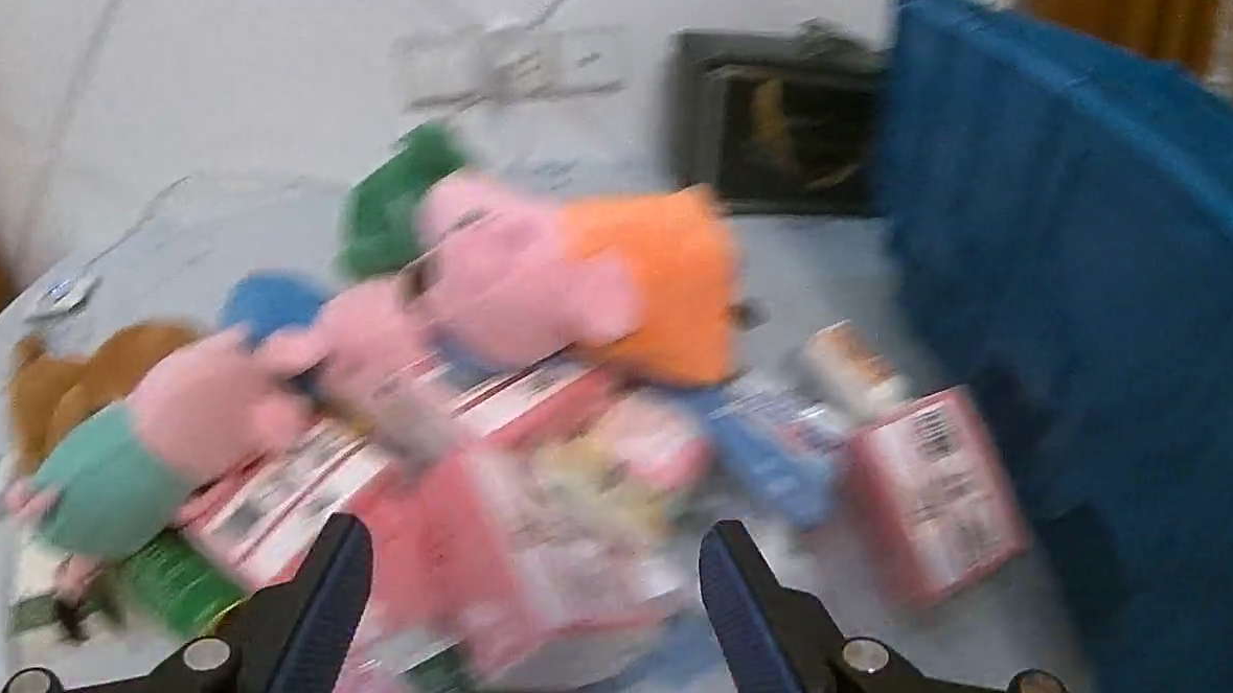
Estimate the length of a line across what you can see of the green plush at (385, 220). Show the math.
Real span ~ 12.3 cm
Opposite edges: (354, 277), (439, 125)
Apparent span = sqrt((439 - 354)**2 + (277 - 125)**2) = 174 px
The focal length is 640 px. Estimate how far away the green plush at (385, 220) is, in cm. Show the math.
Distance = focal length * real span / apparent span = 640 * 12.3 / 174 = 45.2 cm
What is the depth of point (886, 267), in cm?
59.5
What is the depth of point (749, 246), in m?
0.625
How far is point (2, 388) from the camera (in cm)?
51.7
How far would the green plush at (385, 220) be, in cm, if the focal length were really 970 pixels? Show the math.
Distance = focal length * real span / apparent span = 970 * 12.3 / 174 = 68.6 cm
